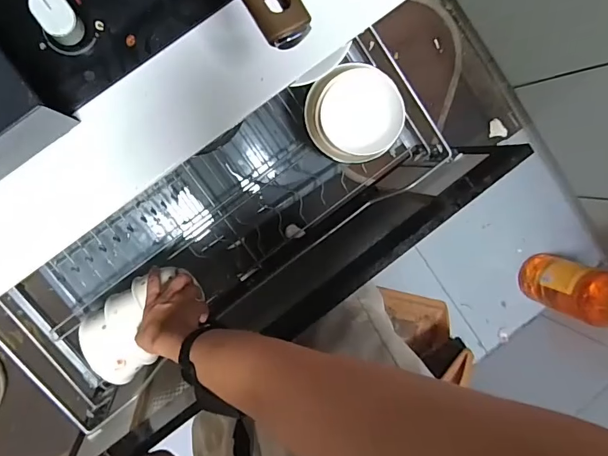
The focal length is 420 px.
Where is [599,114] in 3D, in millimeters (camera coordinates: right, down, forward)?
(716, -281, 1070)

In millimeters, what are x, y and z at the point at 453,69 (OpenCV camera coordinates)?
(441, -476, 1260)

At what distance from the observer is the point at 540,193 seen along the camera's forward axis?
4.431ft

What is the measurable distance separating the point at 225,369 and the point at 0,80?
0.975 ft

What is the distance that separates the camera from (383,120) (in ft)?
2.014

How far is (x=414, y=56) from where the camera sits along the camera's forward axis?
1.262 meters

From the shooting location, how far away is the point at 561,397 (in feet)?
4.669

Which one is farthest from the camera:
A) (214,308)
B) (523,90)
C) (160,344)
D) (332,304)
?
(523,90)

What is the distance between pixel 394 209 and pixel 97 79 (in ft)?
1.716

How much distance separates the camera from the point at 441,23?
1.220 metres

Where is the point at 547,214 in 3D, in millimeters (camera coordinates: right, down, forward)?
(758, -46, 1383)

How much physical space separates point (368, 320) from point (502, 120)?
3.255 feet

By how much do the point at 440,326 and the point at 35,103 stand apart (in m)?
1.329

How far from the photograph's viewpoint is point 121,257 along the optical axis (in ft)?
2.339

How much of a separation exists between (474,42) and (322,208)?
0.824 metres

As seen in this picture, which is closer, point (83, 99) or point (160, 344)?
point (83, 99)

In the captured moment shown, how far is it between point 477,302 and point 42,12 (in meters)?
1.424

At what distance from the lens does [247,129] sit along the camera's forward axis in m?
0.738

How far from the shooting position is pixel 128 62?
39.0 centimetres

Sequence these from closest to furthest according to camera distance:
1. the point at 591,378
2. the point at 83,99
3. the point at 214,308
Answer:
the point at 83,99
the point at 214,308
the point at 591,378

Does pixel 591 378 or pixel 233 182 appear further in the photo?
pixel 591 378

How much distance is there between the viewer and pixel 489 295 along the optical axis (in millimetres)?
1444

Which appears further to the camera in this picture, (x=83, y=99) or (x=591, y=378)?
(x=591, y=378)
